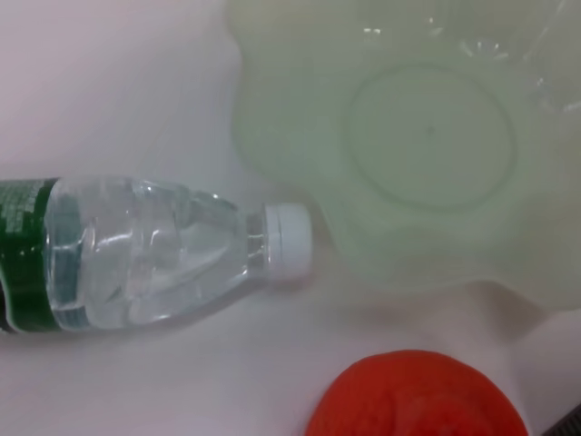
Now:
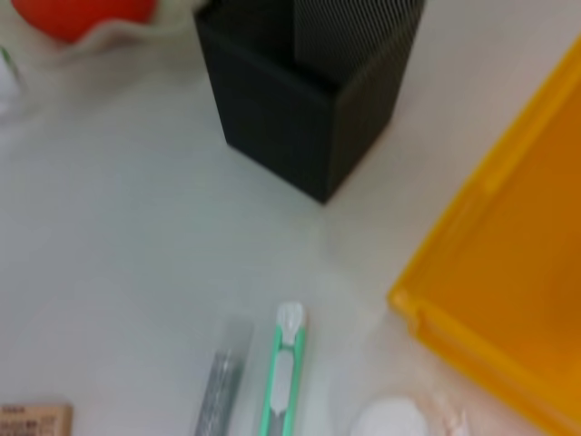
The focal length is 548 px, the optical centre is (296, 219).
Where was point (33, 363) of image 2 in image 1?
out of view
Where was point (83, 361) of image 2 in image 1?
out of view
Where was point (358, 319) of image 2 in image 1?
out of view
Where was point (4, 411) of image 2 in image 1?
out of view
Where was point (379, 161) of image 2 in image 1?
out of view
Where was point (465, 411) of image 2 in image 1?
out of view
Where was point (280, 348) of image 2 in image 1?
out of view
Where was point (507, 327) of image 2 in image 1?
out of view
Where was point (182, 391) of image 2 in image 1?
out of view
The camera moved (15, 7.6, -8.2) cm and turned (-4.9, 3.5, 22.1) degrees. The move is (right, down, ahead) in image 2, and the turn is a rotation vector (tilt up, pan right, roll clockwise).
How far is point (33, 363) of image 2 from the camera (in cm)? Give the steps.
In image 1: out of view, so can't triangulate
Depth by eye ~ 27.9 cm
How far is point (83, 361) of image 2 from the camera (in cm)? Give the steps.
In image 1: out of view, so can't triangulate
Depth by eye ~ 27.9 cm
